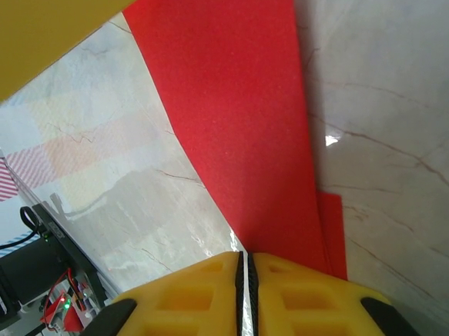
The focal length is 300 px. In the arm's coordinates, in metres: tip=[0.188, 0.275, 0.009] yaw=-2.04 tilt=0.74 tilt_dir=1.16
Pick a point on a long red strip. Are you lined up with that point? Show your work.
Long red strip: pixel (212, 28)
Going straight down, the gripper lands at: (253, 261)
Error right in the image ≈ -0.009 m
Error up in the image ≈ 0.067 m
Image right, in the arm's axes = (cos(yaw), sin(yaw)) = (cos(-2.04), sin(-2.04)) = (-0.452, -0.892)
Image up, in the arm's axes = (-sin(yaw), cos(yaw)) = (0.892, -0.452)
Move = error right × image right + error up × image up = -0.009 × (-0.452, -0.892) + 0.067 × (0.892, -0.452) = (0.064, -0.022) m
New position = tip + move = (0.188, 0.275) + (0.064, -0.022) = (0.252, 0.253) m
Distance to move = √(0.064² + (-0.022)²) = 0.068 m
Lined up (within 0.02 m)? 0.068 ≥ 0.02, so no
